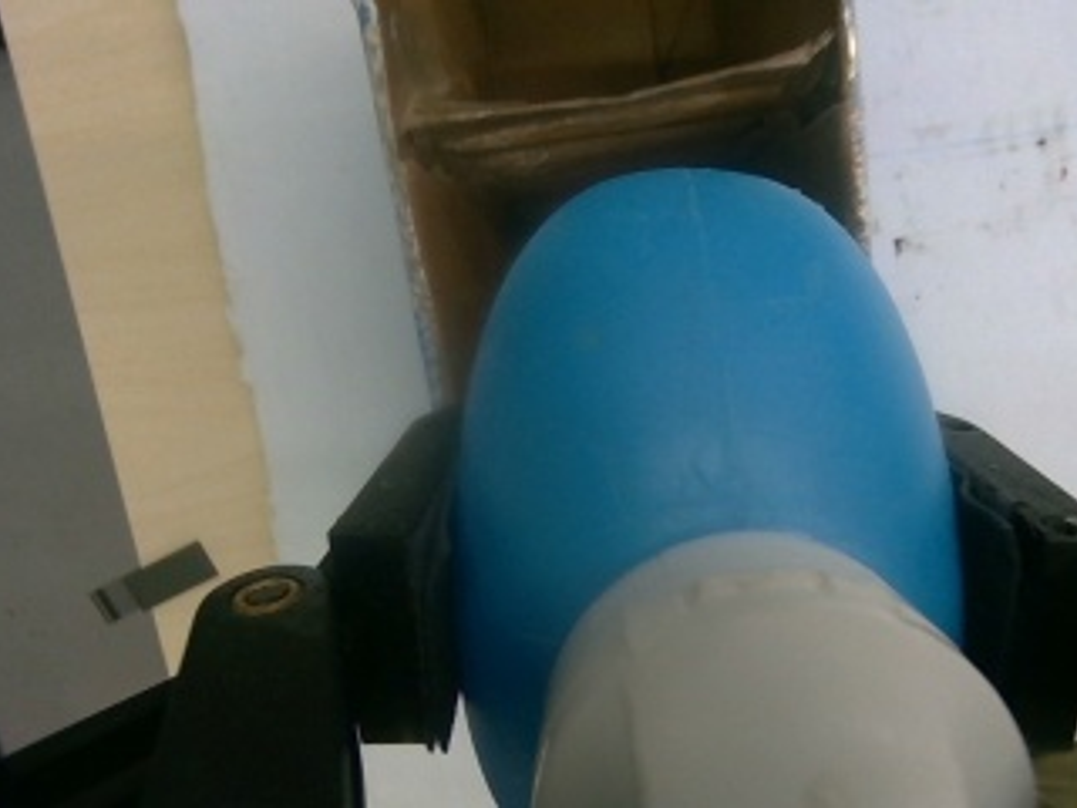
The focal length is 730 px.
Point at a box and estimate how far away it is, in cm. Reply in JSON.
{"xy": [681, 109], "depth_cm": 18.2}
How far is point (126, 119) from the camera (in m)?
0.32
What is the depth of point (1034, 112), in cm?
31.9
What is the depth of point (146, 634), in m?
0.98
